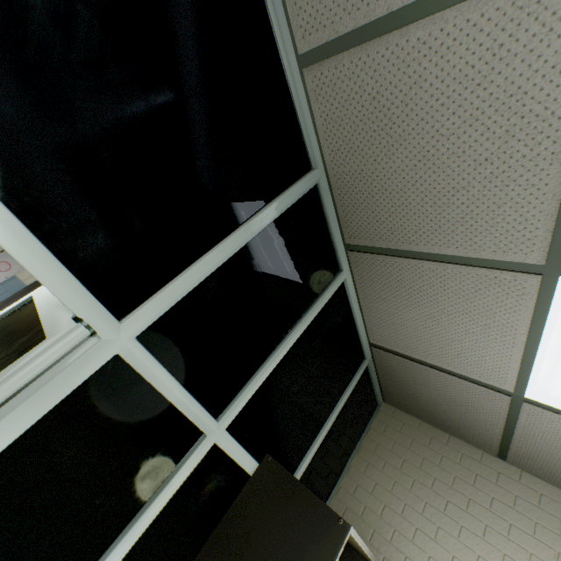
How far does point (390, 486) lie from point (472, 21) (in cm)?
301

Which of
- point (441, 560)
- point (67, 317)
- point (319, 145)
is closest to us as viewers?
point (67, 317)

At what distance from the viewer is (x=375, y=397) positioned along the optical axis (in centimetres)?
287

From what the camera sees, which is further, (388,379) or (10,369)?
(388,379)

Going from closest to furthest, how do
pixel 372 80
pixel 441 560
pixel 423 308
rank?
pixel 372 80 < pixel 423 308 < pixel 441 560

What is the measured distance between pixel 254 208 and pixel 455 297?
1.19 metres

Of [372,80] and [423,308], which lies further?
[423,308]

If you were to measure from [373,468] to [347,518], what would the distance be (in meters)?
0.45

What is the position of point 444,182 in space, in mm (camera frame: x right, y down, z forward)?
(703, -418, 1199)

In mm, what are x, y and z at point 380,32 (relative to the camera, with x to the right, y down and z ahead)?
(365, -901, 1021)

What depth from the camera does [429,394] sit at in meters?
2.31

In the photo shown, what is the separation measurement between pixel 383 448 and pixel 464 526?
0.73 metres

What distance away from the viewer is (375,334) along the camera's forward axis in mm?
2240

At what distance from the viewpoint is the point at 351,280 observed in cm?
200

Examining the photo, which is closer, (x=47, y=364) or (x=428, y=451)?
(x=47, y=364)

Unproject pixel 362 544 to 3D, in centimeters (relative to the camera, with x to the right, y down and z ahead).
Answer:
(41, 133, 141)

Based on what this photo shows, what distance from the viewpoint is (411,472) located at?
243 centimetres

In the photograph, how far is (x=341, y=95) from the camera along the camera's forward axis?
1.23 m

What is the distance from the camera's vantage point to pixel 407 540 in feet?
6.97

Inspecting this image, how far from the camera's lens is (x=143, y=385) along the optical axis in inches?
41.8

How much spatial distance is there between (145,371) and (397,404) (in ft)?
8.45

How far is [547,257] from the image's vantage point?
115 centimetres

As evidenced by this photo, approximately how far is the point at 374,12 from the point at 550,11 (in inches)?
19.9
